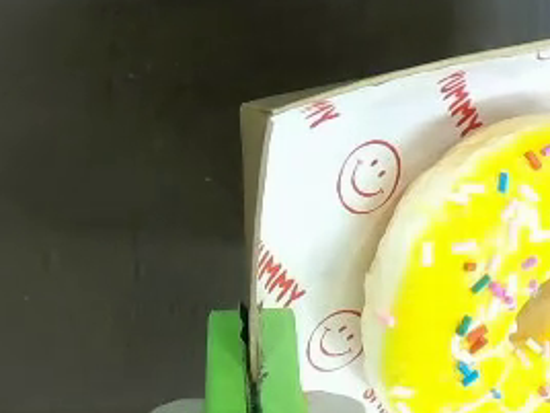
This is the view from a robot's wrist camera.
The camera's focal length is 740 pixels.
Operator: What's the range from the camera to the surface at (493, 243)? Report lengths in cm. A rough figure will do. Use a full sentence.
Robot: The surface at (493, 243) has a depth from the camera of 15 centimetres.
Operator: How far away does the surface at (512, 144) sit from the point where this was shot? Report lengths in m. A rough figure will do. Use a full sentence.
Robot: The camera is separated from the surface at (512, 144) by 0.15 metres.
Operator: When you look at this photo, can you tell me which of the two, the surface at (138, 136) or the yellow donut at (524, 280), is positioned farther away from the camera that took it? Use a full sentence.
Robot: Comparing how far the surface at (138, 136) and the yellow donut at (524, 280) are from the camera, the farther is the surface at (138, 136).
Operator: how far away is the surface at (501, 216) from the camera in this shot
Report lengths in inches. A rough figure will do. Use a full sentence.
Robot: In this image, the depth of the surface at (501, 216) is roughly 6 inches.
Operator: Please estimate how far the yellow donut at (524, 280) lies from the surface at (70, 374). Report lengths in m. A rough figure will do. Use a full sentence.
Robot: Measured in 3D, the distance from the yellow donut at (524, 280) to the surface at (70, 374) is 0.18 metres.
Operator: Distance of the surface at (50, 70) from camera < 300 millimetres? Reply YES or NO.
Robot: YES
